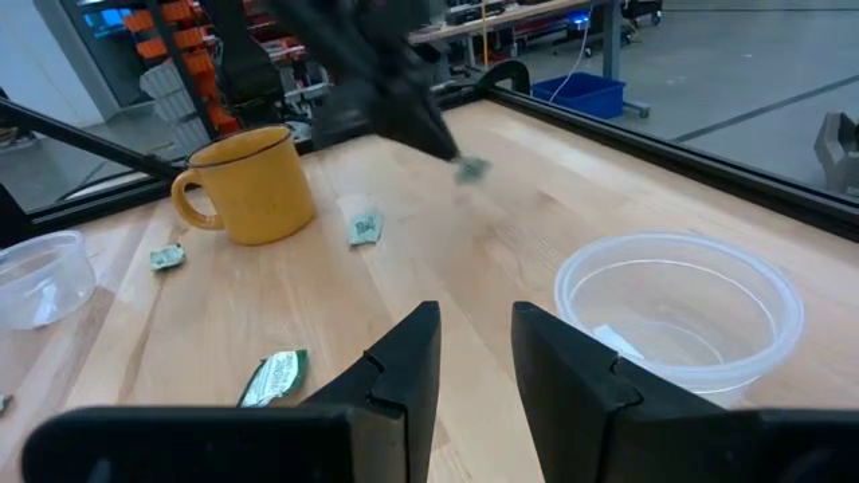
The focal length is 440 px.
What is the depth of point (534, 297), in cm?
30.7
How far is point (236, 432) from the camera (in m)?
0.036
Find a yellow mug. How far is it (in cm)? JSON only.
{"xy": [246, 169], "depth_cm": 40.6}
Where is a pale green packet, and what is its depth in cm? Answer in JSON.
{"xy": [278, 374], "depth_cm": 28.2}
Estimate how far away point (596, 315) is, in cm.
27.9
